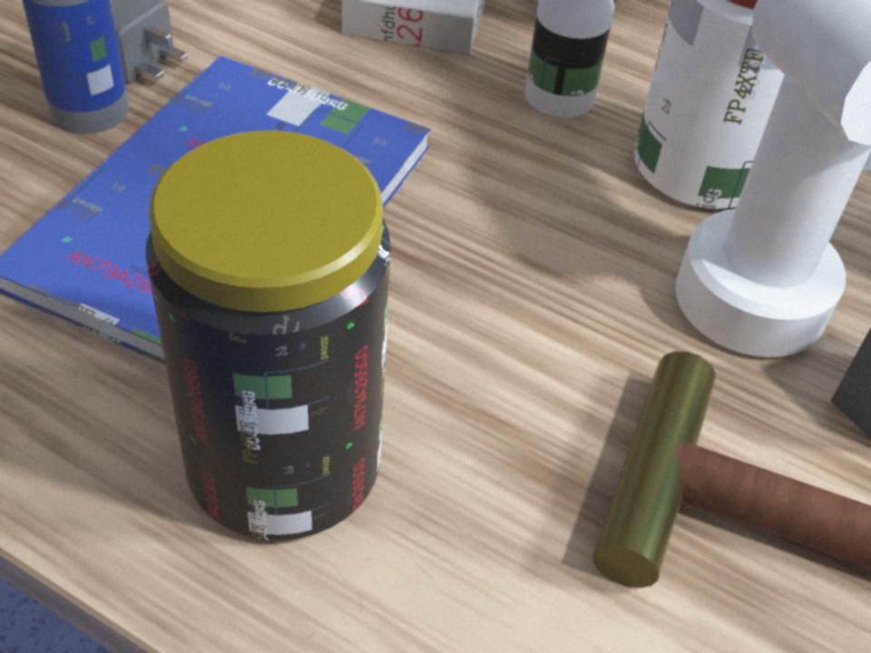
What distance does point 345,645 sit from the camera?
1.364ft

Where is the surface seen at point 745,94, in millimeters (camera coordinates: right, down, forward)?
(152, -114, 535)

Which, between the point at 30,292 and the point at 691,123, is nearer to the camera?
the point at 30,292

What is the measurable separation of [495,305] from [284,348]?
8.09 inches

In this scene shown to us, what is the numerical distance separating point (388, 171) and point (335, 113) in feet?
0.19

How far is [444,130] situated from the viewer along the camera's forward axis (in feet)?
2.06

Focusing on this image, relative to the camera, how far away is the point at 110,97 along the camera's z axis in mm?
597

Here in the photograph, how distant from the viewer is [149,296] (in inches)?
20.06

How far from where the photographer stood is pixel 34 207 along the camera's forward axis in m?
0.56

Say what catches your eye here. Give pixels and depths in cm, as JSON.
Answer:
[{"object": "jar", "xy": [273, 327], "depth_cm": 34.4}, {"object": "hammer", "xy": [709, 485], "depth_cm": 45.0}]

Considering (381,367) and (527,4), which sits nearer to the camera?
(381,367)

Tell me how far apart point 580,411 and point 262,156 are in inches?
8.00

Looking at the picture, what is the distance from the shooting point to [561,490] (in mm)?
469

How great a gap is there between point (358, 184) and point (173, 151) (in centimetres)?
24.8

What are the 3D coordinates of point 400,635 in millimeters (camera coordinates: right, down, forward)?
(-13, 119, 420)

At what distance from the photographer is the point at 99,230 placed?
53.6 centimetres

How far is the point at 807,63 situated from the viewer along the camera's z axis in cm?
42.3

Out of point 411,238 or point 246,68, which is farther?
point 246,68
